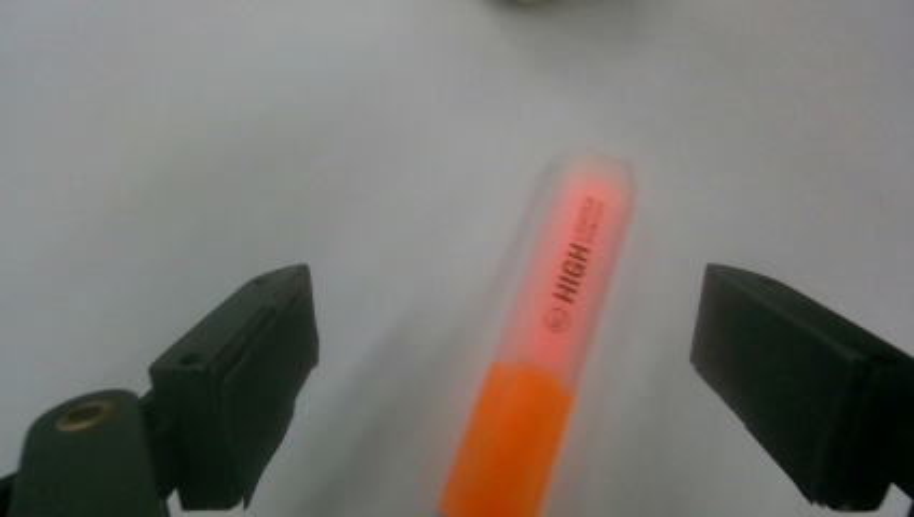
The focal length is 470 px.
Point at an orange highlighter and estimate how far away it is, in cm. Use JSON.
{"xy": [511, 436], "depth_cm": 12.3}
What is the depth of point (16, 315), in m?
0.136
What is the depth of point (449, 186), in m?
0.165
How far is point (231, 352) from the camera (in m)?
0.066
